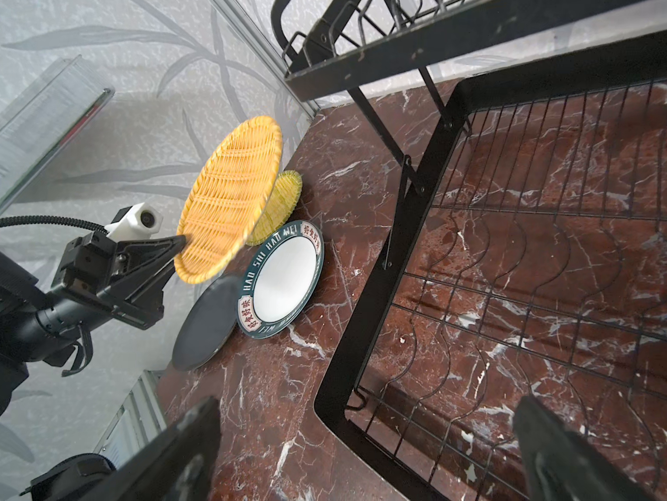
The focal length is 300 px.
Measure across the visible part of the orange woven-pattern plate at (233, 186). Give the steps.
True span ≈ 17.5 cm
Edge pixels: (186, 282), (268, 117)
Apparent span = √((268 − 186)² + (282 − 117)²) = 184 px
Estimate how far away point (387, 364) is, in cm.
33.7
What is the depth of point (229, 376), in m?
0.48
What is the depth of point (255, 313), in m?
0.51
